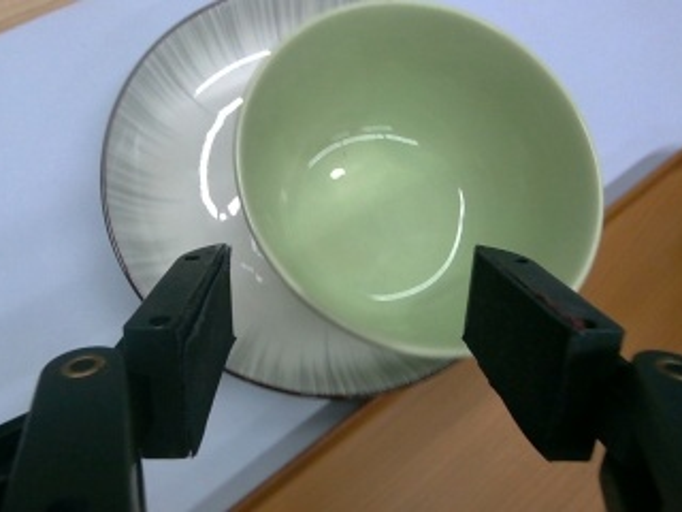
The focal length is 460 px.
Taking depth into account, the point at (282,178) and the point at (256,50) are 6.7 centimeters apart.
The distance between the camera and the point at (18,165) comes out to 19.3 centimeters.
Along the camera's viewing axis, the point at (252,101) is 15.8 centimeters out.
